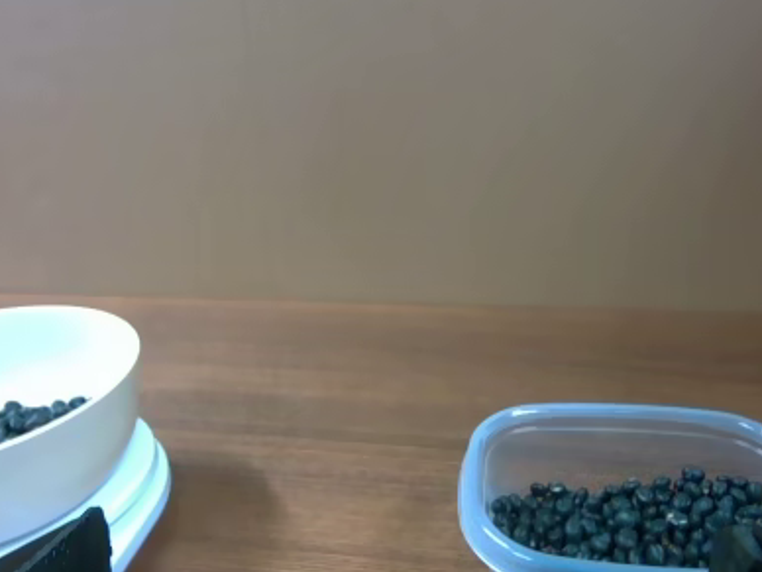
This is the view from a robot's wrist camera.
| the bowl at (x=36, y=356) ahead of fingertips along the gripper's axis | 0.27 m. |
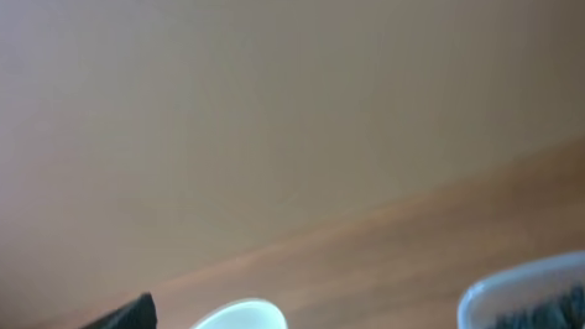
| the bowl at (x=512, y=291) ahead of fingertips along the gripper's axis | 0.24 m. |
